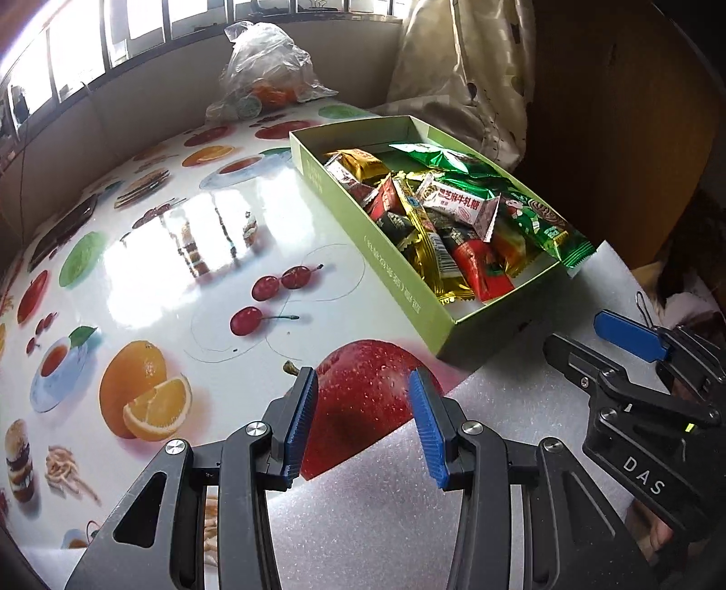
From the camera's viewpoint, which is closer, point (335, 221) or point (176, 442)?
point (176, 442)

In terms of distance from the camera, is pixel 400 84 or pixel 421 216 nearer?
pixel 421 216

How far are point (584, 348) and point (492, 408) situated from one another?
0.055 metres

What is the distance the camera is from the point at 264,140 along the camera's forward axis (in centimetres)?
31.5

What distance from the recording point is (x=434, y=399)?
9.4 cm

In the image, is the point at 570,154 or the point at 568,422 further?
the point at 570,154

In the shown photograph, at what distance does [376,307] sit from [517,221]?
0.110m

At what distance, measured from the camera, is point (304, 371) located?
0.113 meters

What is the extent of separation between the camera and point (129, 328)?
14.6 cm

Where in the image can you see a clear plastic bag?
(263, 73)

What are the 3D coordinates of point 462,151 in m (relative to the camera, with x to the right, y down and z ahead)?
(0.099, -0.151, 0.233)

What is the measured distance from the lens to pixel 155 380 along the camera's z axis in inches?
5.06

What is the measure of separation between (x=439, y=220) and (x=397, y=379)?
4.27 inches

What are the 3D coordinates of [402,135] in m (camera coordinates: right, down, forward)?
(0.049, -0.201, 0.288)

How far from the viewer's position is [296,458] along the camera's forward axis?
0.074 metres

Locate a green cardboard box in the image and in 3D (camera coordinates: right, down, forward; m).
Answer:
(389,277), at (0.016, -0.016, 0.157)

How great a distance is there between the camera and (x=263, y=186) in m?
0.239

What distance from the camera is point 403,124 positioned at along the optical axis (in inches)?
10.93

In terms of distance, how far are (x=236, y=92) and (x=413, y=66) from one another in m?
0.459
